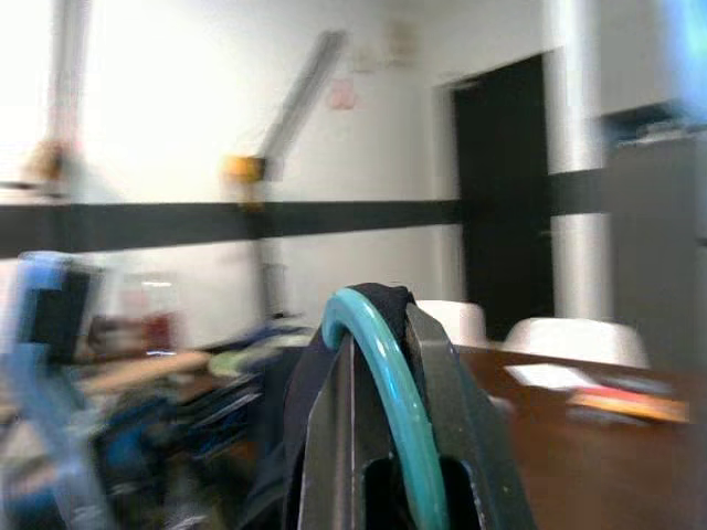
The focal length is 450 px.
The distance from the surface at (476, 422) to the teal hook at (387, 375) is 1.7 cm.
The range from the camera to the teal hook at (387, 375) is 7.1 cm.
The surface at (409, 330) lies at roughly 9.4 cm from the camera.
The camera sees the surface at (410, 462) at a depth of 6.4 cm.
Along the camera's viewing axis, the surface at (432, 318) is 9.7 cm out.
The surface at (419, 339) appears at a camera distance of 8.8 cm.
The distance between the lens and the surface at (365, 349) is 7.6 cm.
